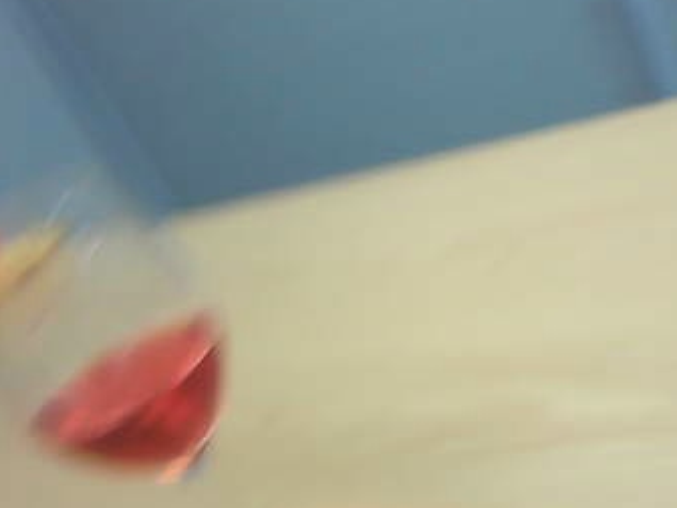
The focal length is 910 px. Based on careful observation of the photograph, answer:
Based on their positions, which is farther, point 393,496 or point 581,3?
point 581,3

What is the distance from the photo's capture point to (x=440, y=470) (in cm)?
42.1

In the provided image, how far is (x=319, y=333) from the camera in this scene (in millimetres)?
618

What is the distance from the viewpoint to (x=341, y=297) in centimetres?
65.2

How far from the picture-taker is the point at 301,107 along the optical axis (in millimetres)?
2312

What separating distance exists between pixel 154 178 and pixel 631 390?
2.413 m

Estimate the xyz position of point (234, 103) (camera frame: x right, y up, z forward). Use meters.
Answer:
(-0.268, 0.390, 2.420)

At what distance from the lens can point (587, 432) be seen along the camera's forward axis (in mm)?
394

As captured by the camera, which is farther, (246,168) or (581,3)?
(246,168)

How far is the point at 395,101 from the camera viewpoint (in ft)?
7.127

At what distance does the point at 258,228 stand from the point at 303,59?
1396 mm

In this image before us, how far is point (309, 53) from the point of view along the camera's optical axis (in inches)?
86.82

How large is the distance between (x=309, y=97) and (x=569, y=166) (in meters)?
1.664

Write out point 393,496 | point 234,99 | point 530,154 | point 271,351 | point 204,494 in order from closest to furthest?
1. point 393,496
2. point 204,494
3. point 271,351
4. point 530,154
5. point 234,99

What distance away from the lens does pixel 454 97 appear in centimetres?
208.8

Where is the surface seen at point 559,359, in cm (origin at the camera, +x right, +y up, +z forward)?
(11.1, -5.3, 45.4)

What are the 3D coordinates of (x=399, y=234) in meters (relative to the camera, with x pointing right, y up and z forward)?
(0.048, 0.015, 0.707)

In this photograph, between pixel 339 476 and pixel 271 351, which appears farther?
pixel 271 351

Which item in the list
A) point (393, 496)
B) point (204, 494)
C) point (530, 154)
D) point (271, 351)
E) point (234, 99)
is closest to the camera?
point (393, 496)

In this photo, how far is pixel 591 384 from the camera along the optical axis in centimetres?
42.4

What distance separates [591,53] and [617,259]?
57.40 inches

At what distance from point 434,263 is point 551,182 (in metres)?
0.112

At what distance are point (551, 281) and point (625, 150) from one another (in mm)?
169
